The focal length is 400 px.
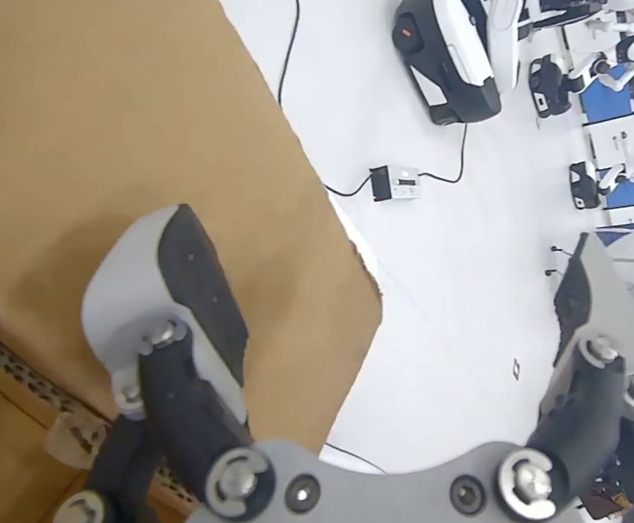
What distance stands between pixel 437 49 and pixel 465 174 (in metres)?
0.826

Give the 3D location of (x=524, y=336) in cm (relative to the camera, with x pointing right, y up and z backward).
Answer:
(141.7, -52.7, -256.7)

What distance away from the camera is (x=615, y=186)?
5.149 m

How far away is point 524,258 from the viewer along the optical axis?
2761mm

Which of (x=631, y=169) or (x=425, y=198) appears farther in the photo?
(x=631, y=169)

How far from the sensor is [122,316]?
3.56 inches

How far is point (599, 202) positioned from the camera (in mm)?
5075

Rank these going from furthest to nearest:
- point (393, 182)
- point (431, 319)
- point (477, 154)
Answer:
point (477, 154)
point (431, 319)
point (393, 182)

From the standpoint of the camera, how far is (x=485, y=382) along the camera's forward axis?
6.787 ft

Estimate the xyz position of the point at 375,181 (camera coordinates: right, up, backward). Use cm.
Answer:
(22.9, 31.5, -152.7)

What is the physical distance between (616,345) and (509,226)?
287.6cm

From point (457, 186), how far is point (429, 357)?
38.06 inches

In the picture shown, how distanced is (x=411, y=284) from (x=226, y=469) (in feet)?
5.518

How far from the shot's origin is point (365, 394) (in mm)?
1439

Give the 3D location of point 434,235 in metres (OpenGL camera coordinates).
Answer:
(0.571, 0.125, -1.863)

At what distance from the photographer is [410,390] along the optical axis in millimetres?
1607

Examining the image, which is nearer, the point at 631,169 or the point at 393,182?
the point at 393,182

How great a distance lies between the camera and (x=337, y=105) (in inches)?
55.86

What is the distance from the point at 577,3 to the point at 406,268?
4.374 feet

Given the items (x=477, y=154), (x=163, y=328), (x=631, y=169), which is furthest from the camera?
(x=631, y=169)

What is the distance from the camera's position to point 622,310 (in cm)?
8.5

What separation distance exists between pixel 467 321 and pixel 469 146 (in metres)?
1.079

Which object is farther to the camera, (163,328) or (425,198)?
(425,198)
